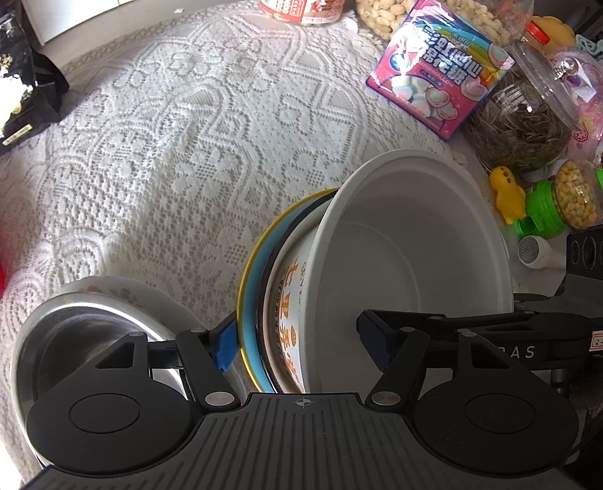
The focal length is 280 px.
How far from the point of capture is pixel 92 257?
18.8cm

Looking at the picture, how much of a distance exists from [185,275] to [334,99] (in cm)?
22.6

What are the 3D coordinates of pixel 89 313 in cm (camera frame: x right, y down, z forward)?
(-13.2, 4.0, 13.5)

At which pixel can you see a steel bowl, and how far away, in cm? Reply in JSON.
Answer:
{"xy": [79, 339], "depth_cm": 14.9}

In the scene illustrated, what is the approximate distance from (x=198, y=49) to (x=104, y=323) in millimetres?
300

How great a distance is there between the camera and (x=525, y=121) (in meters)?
0.206

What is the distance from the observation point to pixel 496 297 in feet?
0.436

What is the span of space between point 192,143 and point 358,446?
25.0 centimetres

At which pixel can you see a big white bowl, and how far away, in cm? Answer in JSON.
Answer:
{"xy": [411, 241], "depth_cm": 15.7}

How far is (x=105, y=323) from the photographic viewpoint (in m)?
0.145

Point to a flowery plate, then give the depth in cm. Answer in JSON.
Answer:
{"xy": [113, 290], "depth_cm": 14.7}

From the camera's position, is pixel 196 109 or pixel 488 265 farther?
pixel 196 109

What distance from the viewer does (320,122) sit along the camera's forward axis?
0.257 meters

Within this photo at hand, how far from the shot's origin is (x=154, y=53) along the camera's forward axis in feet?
0.798

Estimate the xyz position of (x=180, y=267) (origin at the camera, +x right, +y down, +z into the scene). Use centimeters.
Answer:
(-9.3, 1.5, 20.3)

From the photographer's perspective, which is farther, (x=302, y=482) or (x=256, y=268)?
(x=256, y=268)

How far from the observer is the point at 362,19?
1.022 ft

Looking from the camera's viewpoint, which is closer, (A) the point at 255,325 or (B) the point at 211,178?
(A) the point at 255,325

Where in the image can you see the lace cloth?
(181, 124)

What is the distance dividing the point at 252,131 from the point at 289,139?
35 mm

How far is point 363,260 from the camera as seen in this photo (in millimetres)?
152

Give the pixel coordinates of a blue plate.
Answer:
(251, 298)
